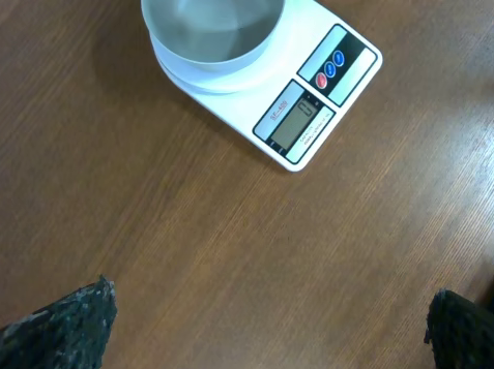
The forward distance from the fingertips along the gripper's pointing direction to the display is 10.2 inches.
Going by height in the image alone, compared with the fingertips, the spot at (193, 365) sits lower.
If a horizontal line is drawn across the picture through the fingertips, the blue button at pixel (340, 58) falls above it.
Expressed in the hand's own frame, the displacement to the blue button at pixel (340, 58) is 2.5 inches right, 1.6 inches up and 11.3 inches forward.
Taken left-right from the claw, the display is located 0.9 inches right.
